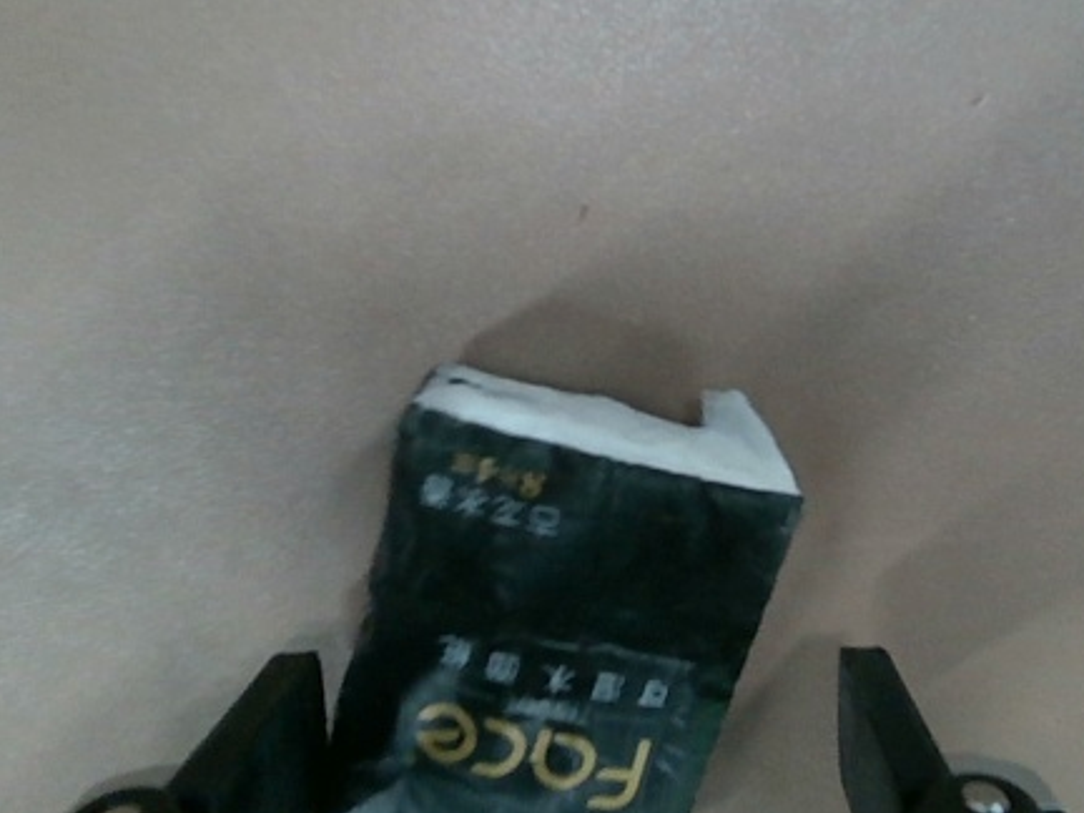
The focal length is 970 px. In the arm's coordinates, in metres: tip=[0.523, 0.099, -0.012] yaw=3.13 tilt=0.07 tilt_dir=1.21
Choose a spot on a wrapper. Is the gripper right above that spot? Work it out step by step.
Wrapper: pixel (565, 656)
Spot straight below the gripper: (582, 675)
Error right in the image ≈ 0.001 m
Error up in the image ≈ 0.022 m
Image right, in the arm's axes = (cos(yaw), sin(yaw)) = (cos(3.13), sin(3.13)) = (-1.000, 0.012)
Image up, in the arm's axes = (-sin(yaw), cos(yaw)) = (-0.012, -1.000)
Move = error right × image right + error up × image up = 0.001 × (-1.000, 0.012) + 0.022 × (-0.012, -1.000) = (-0.001, -0.022) m
Target = tip + move = (0.523, 0.099) + (-0.001, -0.022) = (0.522, 0.077) m
Length of the move = √((-0.001)² + (-0.022)²) = 0.022 m
Lined up (within 0.02 m)? 0.022 ≥ 0.02, so no
